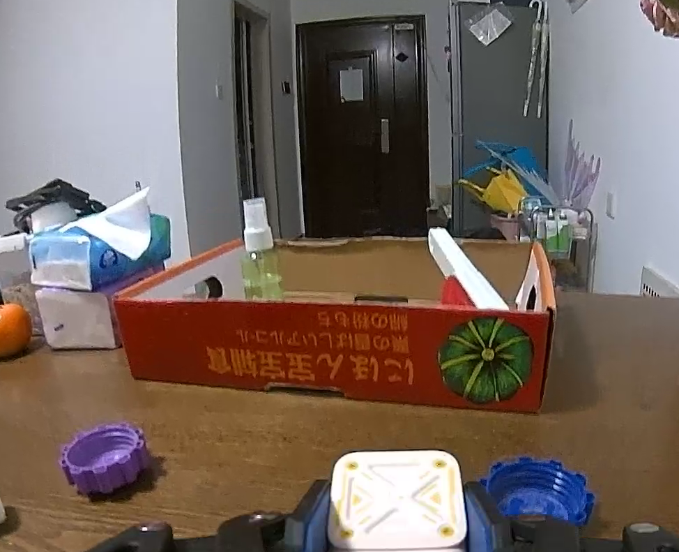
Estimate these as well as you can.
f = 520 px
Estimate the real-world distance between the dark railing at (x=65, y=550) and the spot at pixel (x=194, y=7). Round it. I'd need a view that shows the dark railing, and this one doesn't.
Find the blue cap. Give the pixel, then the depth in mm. (x=538, y=489), 216 mm
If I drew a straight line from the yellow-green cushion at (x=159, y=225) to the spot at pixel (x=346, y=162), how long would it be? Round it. I can't spot any yellow-green cushion.
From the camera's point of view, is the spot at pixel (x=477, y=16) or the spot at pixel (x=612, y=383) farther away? The spot at pixel (x=477, y=16)
